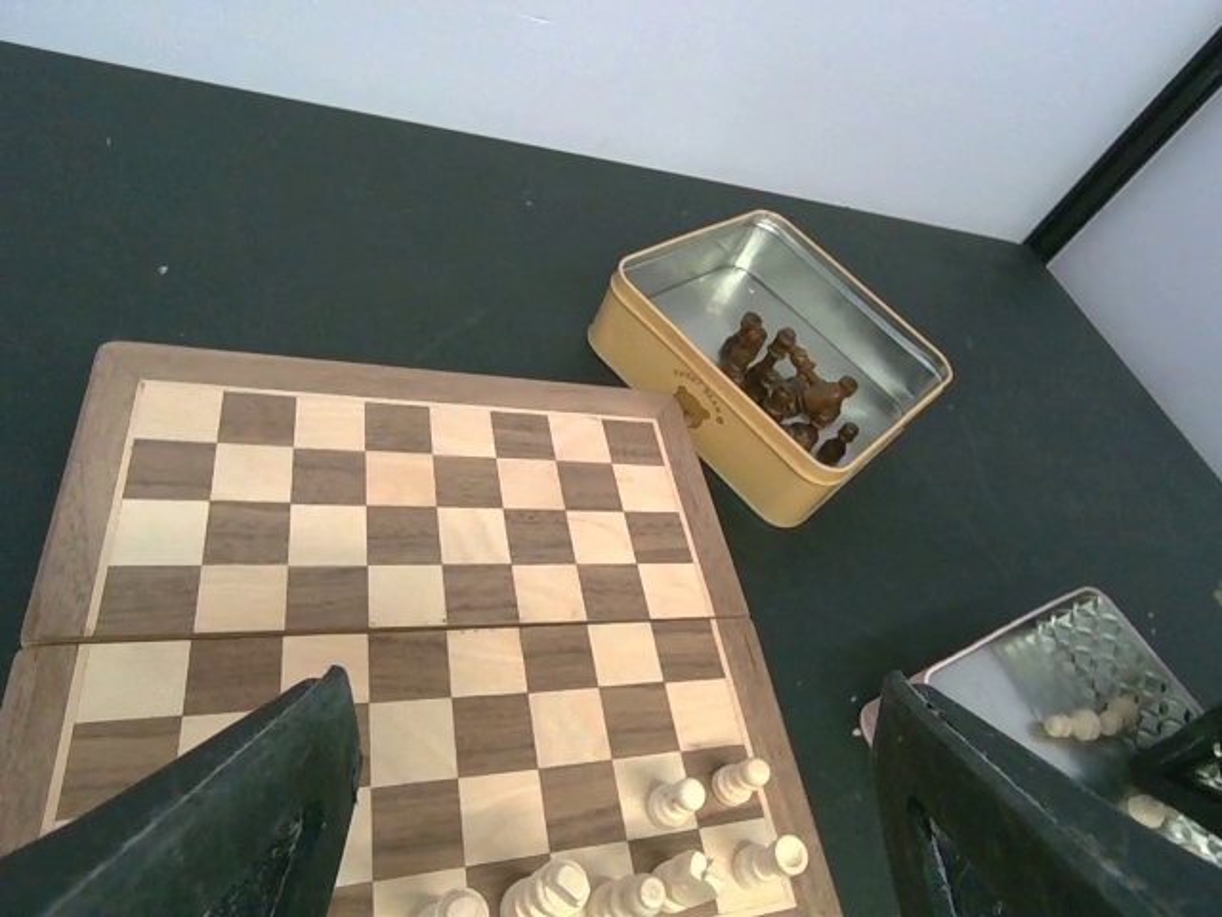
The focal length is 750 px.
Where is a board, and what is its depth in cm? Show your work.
Position in the image: (249, 495)
Edge pixels: (59, 495), (699, 469)
Size in pixels = sqrt((699 - 59)^2 + (495 - 469)^2) = 641 px
Physical size: about 28.6 cm
Depth = focal length * physical size / size in pixels = 750 * 28.6 / 641 = 33.5 cm
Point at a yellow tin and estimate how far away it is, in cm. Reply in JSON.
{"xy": [680, 295], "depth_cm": 53.3}
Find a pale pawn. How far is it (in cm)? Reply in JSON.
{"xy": [736, 782], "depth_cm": 29.2}
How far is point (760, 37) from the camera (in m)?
0.602
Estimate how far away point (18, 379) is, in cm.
33.0
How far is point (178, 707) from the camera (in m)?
0.254
